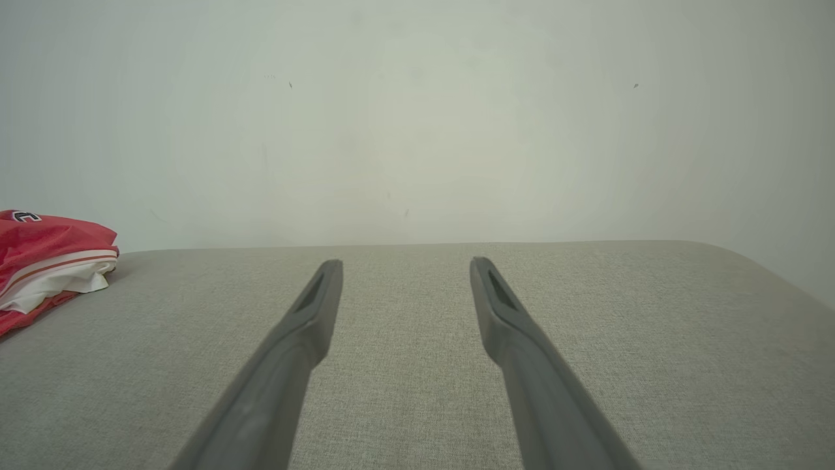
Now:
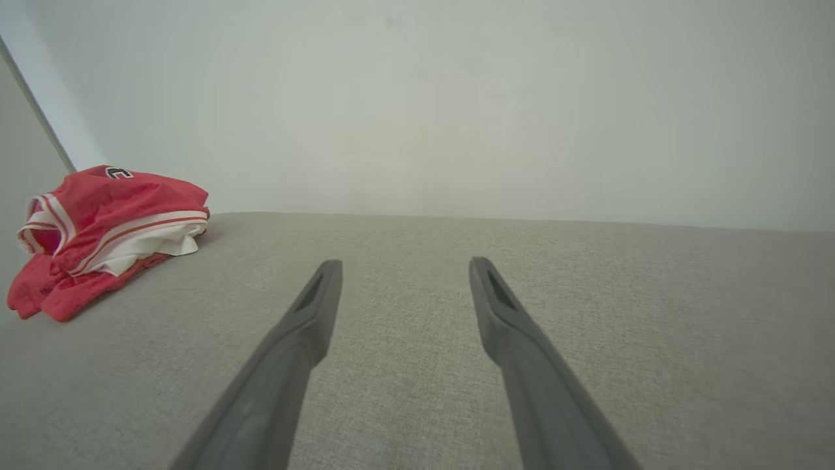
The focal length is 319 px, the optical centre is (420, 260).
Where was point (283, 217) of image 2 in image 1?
[194, 253]
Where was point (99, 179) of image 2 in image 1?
[8, 222]
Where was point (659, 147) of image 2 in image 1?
[503, 187]
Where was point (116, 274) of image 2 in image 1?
[25, 312]
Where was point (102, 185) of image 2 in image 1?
[13, 228]
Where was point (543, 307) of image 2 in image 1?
[398, 303]
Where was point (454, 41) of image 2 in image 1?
[345, 106]
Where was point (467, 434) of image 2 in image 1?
[333, 385]
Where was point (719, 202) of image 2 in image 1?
[550, 226]
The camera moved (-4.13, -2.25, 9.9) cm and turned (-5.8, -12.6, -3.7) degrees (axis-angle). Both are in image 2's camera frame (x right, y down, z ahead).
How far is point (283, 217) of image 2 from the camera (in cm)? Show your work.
Same point in image 1: (194, 253)
Lens distortion: small
With the camera's turn undone = (194, 253) rotated by (5.8, 12.6, 3.7) degrees = (287, 212)
Parallax in y = 212 − 217 = -5 px, too small to triangulate
Depth by eye ≈ 49.2 cm
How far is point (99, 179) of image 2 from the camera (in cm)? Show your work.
Same point in image 1: (8, 222)
Lens distortion: too large to triangulate
Depth by eye ≈ 35.3 cm
